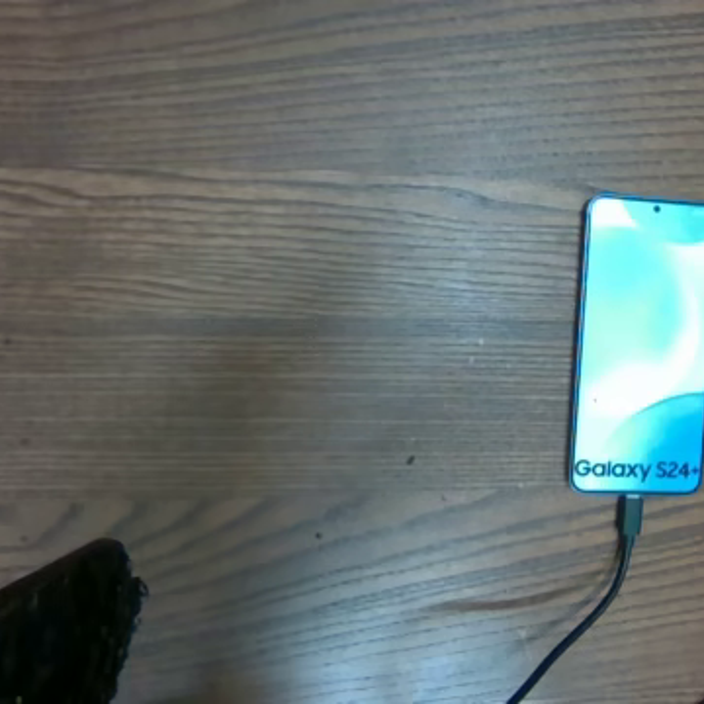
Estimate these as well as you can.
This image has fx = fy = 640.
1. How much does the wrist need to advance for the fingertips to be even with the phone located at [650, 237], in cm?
approx. 25.6 centimeters
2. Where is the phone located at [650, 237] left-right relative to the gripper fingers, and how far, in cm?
10.8 centimeters right
